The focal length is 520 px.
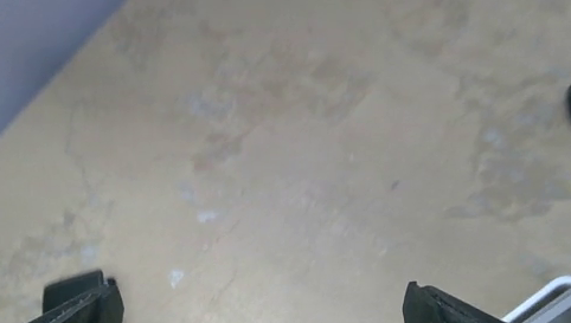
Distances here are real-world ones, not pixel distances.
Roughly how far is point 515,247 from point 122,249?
1.255 ft

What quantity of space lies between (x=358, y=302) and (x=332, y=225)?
3.13 inches

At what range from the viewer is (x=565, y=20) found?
0.563m

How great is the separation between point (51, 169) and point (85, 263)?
143 millimetres

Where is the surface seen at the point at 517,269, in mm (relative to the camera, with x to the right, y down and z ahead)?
(199, 93, 442)

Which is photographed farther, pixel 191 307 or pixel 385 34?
pixel 385 34

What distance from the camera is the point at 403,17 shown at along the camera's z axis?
0.614 meters

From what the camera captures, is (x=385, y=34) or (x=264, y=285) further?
(x=385, y=34)

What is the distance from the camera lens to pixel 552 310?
1.206 feet

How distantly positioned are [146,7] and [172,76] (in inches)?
5.67

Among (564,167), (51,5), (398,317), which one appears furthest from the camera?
(51,5)

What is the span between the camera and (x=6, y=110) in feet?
2.240

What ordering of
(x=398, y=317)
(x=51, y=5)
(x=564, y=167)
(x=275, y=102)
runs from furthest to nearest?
(x=51, y=5)
(x=275, y=102)
(x=564, y=167)
(x=398, y=317)

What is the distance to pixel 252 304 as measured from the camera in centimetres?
47.4

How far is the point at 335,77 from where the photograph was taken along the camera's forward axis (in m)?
0.590

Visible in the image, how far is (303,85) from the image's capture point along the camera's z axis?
594 millimetres

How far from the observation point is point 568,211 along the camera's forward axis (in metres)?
0.458

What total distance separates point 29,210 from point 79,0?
30.4 cm

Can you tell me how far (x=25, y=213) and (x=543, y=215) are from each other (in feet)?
1.792

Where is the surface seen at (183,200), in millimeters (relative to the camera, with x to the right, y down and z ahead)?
(-110, 42, 548)

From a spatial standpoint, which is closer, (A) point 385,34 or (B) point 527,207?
(B) point 527,207

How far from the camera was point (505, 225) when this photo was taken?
18.27 inches

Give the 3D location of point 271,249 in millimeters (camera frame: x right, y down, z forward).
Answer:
(-14, 86, 498)
